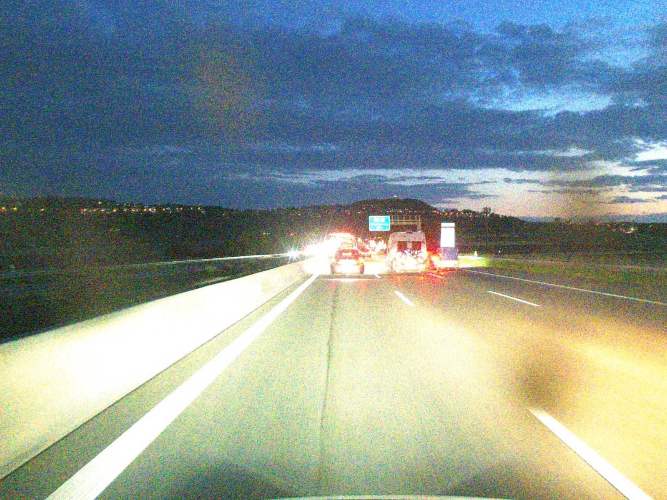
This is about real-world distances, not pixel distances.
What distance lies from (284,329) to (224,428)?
22.9 ft

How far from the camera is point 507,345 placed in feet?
35.0

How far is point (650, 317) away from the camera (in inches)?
582

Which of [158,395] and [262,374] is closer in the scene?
[158,395]

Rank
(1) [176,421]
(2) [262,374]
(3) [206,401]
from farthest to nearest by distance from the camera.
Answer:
(2) [262,374] > (3) [206,401] > (1) [176,421]

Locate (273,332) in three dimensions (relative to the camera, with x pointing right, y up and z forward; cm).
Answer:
(-110, -144, 1243)

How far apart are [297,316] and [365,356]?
5.56m

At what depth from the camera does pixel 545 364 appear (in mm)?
9037

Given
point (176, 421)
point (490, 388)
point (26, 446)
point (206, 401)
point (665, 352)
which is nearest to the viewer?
point (26, 446)

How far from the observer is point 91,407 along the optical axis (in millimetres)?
6078

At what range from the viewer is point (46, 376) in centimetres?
560

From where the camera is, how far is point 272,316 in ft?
49.5

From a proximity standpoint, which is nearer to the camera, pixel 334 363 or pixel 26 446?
pixel 26 446

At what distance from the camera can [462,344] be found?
35.1ft

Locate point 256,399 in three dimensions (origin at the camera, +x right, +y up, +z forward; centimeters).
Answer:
(-78, -144, 686)

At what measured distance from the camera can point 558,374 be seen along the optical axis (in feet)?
26.9

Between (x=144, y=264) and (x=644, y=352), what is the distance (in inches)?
2734

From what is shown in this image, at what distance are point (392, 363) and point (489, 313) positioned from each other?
24.1 ft

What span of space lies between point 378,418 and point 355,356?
10.9 feet

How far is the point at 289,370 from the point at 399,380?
1.45 meters

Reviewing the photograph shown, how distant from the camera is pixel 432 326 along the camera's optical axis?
13297 millimetres

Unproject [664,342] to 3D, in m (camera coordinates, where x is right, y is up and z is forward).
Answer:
(5.40, -1.43, 10.75)

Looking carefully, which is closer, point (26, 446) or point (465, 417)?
point (26, 446)
